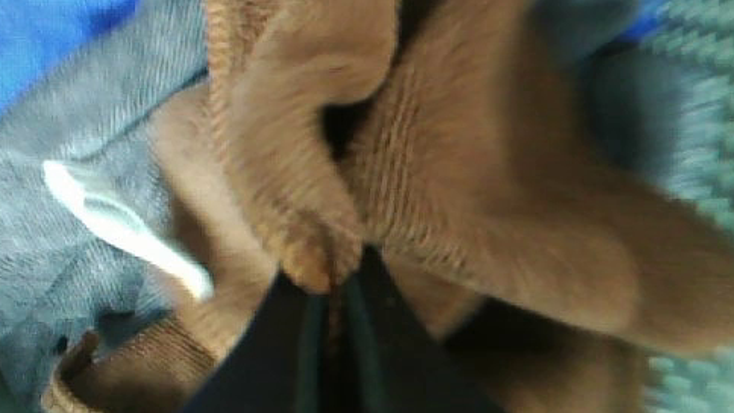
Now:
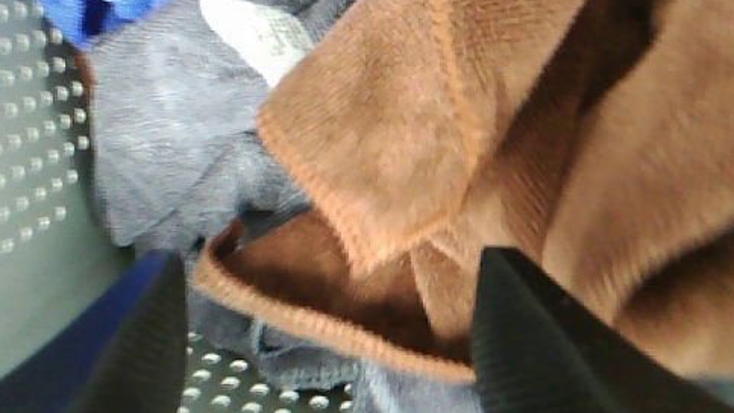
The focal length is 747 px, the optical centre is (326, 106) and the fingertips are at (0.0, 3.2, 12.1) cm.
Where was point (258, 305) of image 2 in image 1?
out of view
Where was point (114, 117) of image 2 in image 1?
out of view
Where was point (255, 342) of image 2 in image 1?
out of view
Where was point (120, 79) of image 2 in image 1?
out of view
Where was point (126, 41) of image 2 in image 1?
out of view
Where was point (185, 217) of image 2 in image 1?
[43, 322]
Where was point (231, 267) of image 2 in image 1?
[79, 391]
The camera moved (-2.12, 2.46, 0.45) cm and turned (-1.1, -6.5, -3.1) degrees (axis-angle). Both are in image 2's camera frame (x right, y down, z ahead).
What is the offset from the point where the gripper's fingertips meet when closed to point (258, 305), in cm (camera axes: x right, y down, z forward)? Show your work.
In image 1: out of view, so can't triangulate
Depth by eye ≈ 20.4 cm
Right of the camera = (x − centre x) × depth / focal length = (258 − 326) × 20.4 / 747 = -1.9 cm
Down from the camera = (y − centre y) × depth / focal length = (305 − 106) × 20.4 / 747 = 5.4 cm
From the fingertips = (right, down, depth) − fingertips = (-1.9, 5.4, 20.4) − (0.0, 3.2, 12.1) = (-1.9, 2.2, 8.3) cm
Would closing now pinch that exact spot? no
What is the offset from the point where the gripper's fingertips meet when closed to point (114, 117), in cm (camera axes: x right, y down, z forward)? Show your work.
In image 1: out of view, so can't triangulate
Depth by eye ≈ 22.8 cm
Right of the camera = (x − centre x) × depth / focal length = (114 − 326) × 22.8 / 747 = -6.5 cm
Down from the camera = (y − centre y) × depth / focal length = (117 − 106) × 22.8 / 747 = 0.3 cm
From the fingertips = (right, down, depth) − fingertips = (-6.5, 0.3, 22.8) − (0.0, 3.2, 12.1) = (-6.5, -2.9, 10.7) cm
Would closing now pinch that exact spot? no
